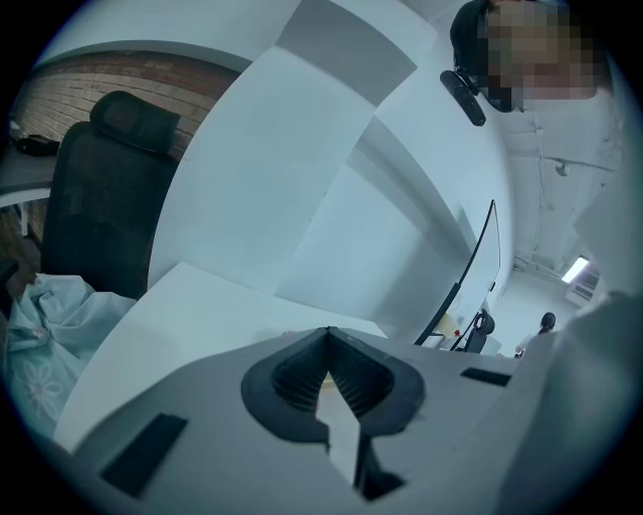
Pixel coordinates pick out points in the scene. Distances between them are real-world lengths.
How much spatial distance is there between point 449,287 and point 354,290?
1165mm

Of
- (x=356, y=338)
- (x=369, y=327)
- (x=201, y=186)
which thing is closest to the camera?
(x=356, y=338)

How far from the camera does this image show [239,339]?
0.253 meters

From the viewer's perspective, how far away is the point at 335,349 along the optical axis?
0.305 ft

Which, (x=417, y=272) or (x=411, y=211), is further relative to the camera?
(x=417, y=272)

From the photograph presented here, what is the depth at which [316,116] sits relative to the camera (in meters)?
0.336

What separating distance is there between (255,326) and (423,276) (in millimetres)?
1117

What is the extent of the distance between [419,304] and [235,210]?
4.476 feet

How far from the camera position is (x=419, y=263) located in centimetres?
92.5

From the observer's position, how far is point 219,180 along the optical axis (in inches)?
12.54

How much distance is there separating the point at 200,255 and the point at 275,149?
1.162 feet

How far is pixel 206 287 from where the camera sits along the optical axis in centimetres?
31.9

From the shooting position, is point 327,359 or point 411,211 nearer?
point 327,359

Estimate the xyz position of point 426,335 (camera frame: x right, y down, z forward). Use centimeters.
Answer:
(56.1, 43.4, 67.3)

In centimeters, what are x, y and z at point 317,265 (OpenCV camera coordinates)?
(-2.3, 4.3, 68.2)

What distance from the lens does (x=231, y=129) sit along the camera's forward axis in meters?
0.284

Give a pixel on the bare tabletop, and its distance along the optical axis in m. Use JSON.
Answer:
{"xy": [200, 301], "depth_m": 0.272}

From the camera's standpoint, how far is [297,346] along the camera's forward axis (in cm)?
8.0
